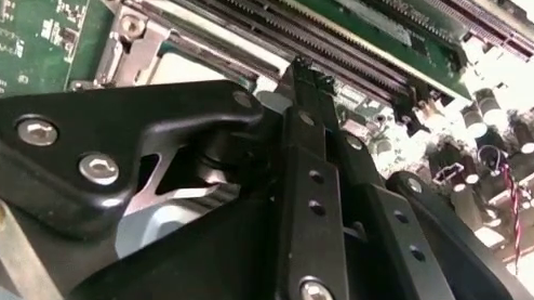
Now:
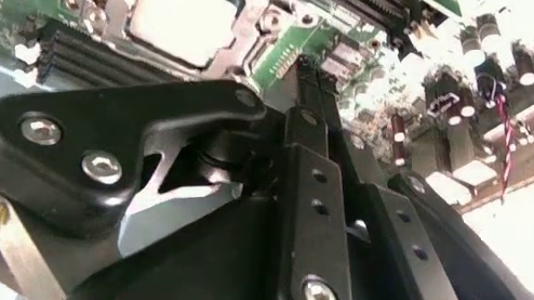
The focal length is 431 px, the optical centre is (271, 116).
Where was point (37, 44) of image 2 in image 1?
hidden
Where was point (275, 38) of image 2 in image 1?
hidden
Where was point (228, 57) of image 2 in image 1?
hidden
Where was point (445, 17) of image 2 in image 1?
[452, 98]
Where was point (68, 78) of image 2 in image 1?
hidden
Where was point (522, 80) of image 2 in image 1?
[523, 149]
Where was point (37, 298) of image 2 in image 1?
on the gripper
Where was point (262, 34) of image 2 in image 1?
hidden
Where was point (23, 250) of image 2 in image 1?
on the gripper
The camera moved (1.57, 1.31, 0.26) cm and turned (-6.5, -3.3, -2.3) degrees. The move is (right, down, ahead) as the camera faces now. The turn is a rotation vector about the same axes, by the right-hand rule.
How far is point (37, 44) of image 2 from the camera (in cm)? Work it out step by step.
Match in image 1: hidden, so can't triangulate
Depth ≈ 20.5 cm
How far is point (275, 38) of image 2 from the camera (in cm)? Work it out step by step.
Match in image 1: hidden, so can't triangulate
Depth ≈ 19.0 cm
